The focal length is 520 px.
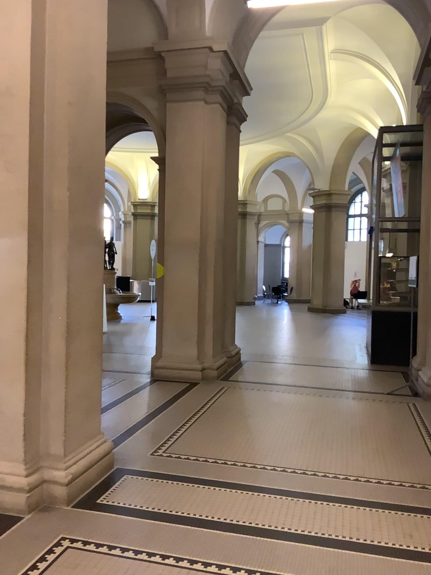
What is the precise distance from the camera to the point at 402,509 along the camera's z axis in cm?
348

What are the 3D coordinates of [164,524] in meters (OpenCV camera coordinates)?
(-0.31, 1.44, 3.20)

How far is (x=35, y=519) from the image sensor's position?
3.21 metres

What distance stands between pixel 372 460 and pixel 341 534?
1.26 meters

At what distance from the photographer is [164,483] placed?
381 centimetres

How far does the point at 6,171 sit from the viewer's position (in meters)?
3.37

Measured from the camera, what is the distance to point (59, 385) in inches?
137

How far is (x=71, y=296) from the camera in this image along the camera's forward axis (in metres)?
3.56

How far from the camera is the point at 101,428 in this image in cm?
478

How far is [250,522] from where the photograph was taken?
3.26m

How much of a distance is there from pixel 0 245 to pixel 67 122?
93 centimetres

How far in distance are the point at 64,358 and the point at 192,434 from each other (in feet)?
5.82

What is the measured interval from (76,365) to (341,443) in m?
2.47

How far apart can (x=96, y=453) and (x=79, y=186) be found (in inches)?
76.8

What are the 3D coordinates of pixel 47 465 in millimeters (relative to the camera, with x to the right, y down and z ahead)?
(-1111, 1177, 3445)

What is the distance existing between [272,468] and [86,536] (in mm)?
1620

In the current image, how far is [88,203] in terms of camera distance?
365 cm

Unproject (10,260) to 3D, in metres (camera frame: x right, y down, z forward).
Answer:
(-1.34, -0.18, 3.39)
